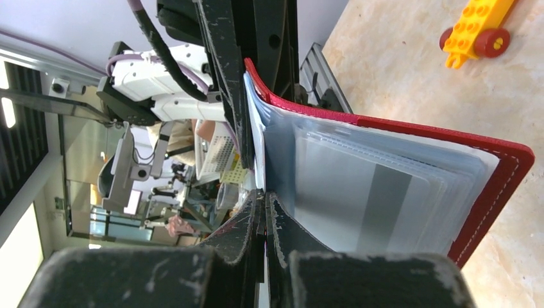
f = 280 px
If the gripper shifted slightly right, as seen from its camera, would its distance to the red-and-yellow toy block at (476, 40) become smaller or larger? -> smaller
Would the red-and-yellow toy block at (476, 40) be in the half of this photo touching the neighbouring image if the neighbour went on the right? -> yes
